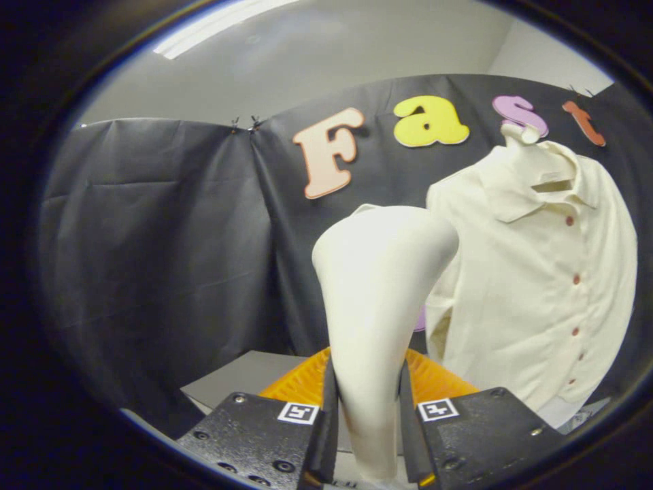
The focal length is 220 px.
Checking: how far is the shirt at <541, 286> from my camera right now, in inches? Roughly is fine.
7 in
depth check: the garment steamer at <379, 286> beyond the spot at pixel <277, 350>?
nope
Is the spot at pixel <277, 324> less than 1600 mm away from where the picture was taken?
yep
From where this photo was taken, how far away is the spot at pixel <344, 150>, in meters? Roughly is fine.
0.67 m
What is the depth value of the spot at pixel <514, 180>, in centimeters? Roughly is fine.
22 cm
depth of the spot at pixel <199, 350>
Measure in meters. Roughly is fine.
0.55 m
